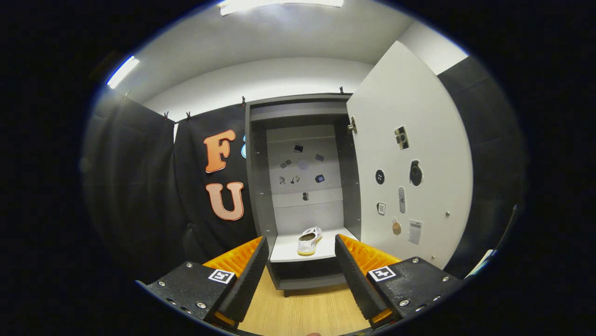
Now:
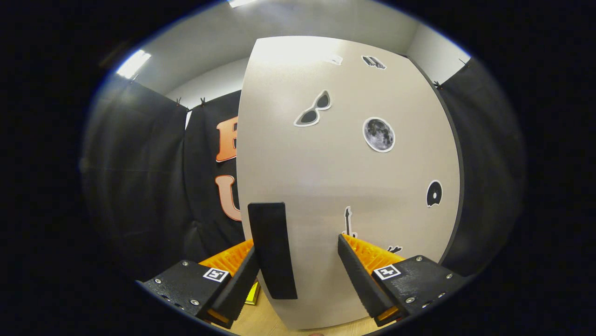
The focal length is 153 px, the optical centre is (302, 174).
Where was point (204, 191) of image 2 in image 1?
[196, 197]
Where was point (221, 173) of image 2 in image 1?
[211, 182]
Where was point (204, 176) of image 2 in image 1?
[195, 184]
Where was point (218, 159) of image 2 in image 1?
[207, 170]
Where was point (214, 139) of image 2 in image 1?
[202, 152]
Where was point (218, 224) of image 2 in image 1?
[209, 224]
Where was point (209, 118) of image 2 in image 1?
[195, 132]
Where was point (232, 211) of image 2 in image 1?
[222, 213]
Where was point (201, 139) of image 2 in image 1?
[189, 151]
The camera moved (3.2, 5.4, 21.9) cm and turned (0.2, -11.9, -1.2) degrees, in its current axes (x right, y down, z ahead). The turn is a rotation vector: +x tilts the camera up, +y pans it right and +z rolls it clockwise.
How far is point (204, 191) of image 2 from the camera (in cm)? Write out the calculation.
Same point in image 1: (196, 197)
Lens distortion: too large to triangulate
Depth by eye ≈ 70.8 cm
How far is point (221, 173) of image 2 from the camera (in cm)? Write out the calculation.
Same point in image 1: (211, 182)
Lens distortion: too large to triangulate
Depth by eye ≈ 71.4 cm
